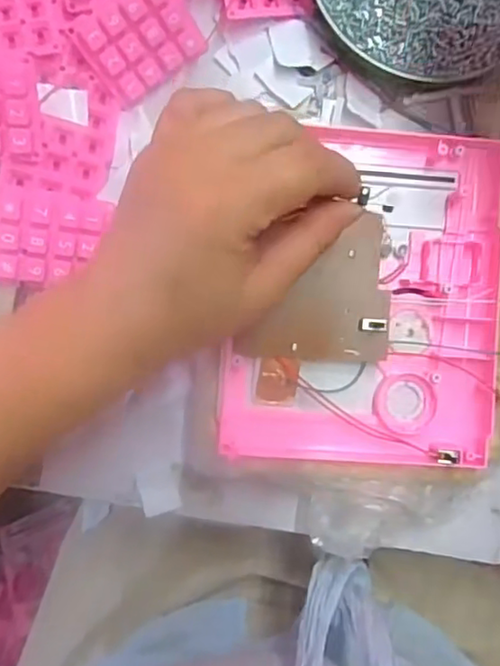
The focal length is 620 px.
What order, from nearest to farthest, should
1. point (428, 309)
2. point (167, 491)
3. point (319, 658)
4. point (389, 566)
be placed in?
point (319, 658) → point (428, 309) → point (167, 491) → point (389, 566)

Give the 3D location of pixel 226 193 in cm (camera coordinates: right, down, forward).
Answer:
(-0.8, -4.8, 21.2)

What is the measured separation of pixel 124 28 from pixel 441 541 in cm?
32.4

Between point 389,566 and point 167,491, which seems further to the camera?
point 389,566

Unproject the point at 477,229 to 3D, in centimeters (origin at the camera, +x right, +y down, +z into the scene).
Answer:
(11.5, -5.2, 30.1)

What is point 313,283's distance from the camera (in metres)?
0.301

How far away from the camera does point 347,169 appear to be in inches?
9.28

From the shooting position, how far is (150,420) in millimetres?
340

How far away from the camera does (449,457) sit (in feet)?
0.966

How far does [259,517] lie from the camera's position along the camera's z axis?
0.341 m

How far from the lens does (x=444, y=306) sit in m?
0.308

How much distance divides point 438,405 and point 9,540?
861 mm

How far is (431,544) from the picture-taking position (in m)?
0.344

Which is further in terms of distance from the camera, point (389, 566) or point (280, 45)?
point (389, 566)

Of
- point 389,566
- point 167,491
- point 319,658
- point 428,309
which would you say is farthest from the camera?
point 389,566

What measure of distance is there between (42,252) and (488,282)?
0.228 m

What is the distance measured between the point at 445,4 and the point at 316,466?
0.849ft

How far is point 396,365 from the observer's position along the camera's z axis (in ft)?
1.027

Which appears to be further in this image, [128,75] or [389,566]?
[389,566]

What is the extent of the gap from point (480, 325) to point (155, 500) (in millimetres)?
195

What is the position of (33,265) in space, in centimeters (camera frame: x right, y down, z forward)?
(-11.1, -3.5, 32.3)

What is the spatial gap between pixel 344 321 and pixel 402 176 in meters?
0.083

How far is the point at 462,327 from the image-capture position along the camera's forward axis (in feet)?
1.009
